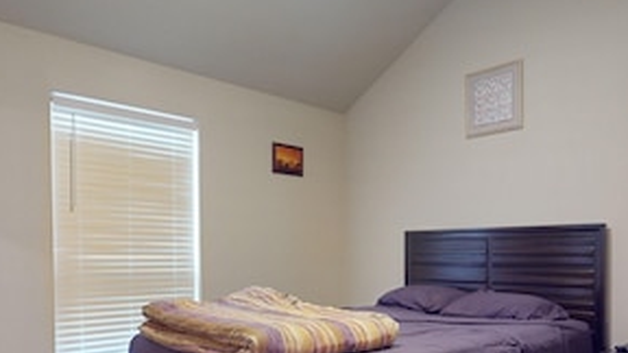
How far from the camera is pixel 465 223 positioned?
11.7 ft

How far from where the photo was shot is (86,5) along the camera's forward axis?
3.36 metres

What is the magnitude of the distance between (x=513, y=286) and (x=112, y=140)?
270 centimetres

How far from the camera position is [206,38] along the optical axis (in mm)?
3741

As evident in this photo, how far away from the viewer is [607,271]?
2.71m

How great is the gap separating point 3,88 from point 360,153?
2.43 meters

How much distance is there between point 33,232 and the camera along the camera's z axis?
3284mm

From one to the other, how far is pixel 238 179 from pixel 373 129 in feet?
3.86

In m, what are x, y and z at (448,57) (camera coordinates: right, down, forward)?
(1.00, -0.84, 3.91)

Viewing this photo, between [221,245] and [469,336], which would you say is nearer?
[469,336]

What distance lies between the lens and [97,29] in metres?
3.51

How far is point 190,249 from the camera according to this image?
390cm

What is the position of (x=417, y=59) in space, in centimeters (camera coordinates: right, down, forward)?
(82, -87, 415)

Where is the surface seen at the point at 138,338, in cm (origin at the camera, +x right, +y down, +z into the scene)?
(-81, 79, 262)

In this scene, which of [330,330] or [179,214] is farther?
[179,214]

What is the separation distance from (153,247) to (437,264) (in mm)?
1941

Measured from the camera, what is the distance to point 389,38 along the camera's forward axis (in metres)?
4.15

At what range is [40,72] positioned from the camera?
3438 mm

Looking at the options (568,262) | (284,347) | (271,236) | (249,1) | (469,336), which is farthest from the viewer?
(271,236)

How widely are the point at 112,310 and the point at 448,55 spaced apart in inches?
113

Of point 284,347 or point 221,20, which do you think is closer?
point 284,347

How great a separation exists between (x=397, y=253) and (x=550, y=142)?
152 cm

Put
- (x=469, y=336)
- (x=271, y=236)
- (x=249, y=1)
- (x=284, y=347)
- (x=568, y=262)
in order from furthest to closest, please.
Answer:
(x=271, y=236) > (x=249, y=1) > (x=568, y=262) > (x=469, y=336) > (x=284, y=347)
